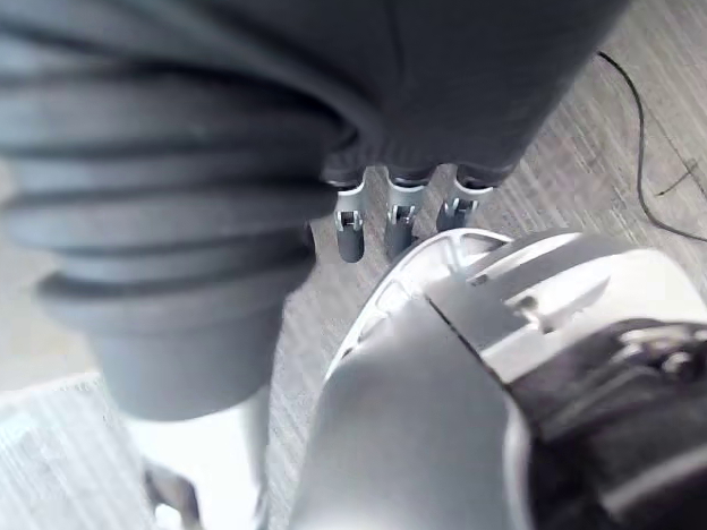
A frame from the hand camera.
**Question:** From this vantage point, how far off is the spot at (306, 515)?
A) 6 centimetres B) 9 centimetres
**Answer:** A

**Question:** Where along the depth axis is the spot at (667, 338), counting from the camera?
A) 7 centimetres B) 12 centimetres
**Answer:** B

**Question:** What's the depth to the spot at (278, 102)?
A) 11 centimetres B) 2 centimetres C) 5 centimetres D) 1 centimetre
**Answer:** C

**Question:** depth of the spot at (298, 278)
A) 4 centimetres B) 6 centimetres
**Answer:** B

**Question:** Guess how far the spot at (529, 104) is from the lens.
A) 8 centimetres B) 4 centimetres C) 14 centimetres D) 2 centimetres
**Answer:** A

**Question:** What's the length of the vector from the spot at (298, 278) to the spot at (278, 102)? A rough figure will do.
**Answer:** 3 centimetres

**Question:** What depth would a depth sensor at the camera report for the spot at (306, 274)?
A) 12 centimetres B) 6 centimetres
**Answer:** B

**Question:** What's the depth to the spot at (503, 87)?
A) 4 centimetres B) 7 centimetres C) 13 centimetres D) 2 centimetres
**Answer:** B

